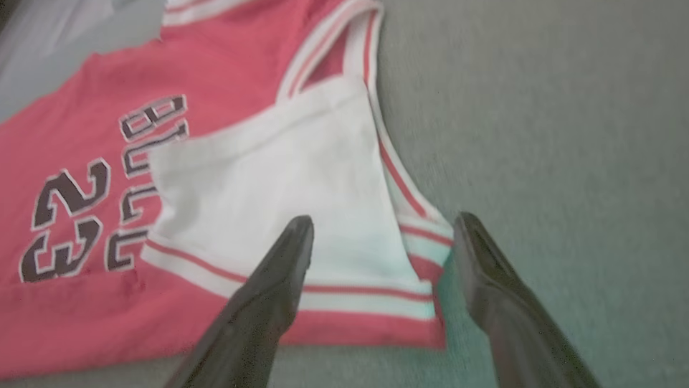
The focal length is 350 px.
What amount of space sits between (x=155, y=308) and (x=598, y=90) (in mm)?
248

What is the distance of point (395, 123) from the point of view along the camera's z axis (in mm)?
185

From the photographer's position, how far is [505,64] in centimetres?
17.2

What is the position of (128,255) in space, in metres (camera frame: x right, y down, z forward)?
(-0.129, 0.037, 0.223)

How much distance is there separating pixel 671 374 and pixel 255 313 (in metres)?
0.145

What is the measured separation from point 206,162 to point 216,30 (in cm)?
11.0

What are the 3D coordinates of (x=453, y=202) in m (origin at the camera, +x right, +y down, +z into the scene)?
(0.050, 0.004, 0.159)

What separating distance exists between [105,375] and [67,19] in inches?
86.80

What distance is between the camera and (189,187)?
21.1 centimetres

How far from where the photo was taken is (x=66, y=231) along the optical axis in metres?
0.258

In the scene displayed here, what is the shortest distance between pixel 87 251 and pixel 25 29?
2557 millimetres

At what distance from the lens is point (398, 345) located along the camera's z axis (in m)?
0.150

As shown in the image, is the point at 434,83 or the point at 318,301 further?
the point at 434,83

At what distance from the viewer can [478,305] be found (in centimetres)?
8.0

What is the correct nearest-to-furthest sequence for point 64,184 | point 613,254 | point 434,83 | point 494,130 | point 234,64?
point 613,254 → point 494,130 → point 434,83 → point 234,64 → point 64,184

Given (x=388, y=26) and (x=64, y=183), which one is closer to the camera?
(x=388, y=26)

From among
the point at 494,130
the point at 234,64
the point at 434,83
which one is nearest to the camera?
the point at 494,130

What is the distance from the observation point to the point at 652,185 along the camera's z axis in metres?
0.130

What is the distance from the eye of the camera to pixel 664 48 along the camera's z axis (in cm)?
14.4

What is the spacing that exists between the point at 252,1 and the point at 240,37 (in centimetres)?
2.7

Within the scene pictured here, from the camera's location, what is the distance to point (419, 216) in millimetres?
160

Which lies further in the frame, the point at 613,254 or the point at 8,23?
the point at 8,23

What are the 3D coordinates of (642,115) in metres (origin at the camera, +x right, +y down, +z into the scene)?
(0.129, -0.034, 0.139)
